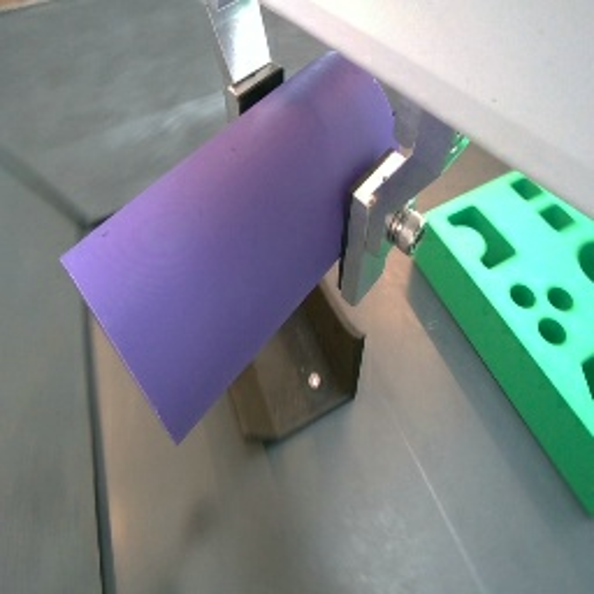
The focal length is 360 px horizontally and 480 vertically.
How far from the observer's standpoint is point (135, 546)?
0.905ft

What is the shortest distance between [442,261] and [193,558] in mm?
299

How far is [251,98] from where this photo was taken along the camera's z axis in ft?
0.453

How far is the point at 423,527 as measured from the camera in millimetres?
275

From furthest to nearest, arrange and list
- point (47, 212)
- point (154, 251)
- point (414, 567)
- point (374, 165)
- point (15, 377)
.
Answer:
point (47, 212) → point (15, 377) → point (414, 567) → point (374, 165) → point (154, 251)

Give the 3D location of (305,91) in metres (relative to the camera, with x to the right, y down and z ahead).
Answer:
(0.005, -0.051, 0.119)

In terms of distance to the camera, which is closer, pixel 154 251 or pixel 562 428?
pixel 154 251

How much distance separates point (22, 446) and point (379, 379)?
0.295m

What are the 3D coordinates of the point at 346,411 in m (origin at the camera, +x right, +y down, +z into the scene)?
(0.051, 0.077, 0.323)

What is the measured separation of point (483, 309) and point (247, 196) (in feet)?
0.956

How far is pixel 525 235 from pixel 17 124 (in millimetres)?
569

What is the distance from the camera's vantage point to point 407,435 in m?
0.311

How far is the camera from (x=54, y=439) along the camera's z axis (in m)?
0.288

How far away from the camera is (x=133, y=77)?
0.452 metres

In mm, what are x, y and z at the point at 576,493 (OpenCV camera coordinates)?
(223, 115, 280)

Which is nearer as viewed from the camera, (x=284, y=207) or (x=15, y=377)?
(x=284, y=207)

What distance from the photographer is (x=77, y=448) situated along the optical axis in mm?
297

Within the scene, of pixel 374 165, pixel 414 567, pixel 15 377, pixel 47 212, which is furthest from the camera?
pixel 47 212

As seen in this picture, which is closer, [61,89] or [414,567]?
[414,567]

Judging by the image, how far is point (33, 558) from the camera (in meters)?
0.239

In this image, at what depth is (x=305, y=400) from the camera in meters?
0.322

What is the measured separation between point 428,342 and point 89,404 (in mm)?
324

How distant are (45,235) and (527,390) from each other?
501 mm
